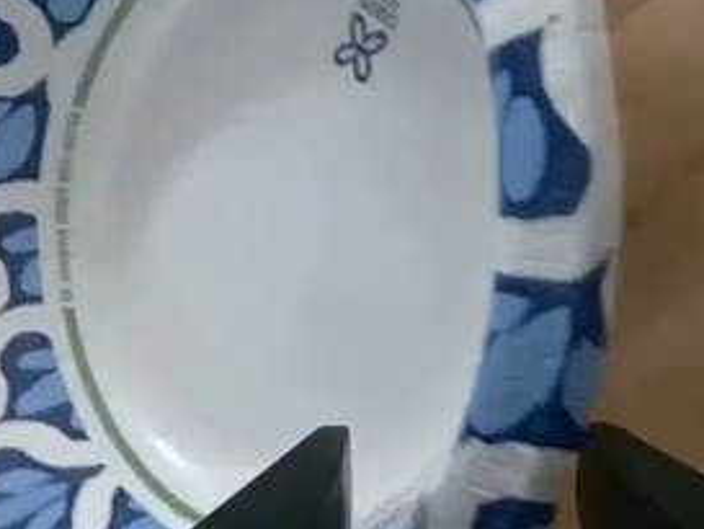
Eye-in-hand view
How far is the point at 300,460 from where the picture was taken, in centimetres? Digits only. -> 9.2
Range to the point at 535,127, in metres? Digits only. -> 0.087
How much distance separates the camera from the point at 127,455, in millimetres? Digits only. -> 194
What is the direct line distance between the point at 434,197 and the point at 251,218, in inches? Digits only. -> 1.9
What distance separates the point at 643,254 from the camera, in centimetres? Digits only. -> 13.0
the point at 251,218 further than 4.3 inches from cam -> Yep
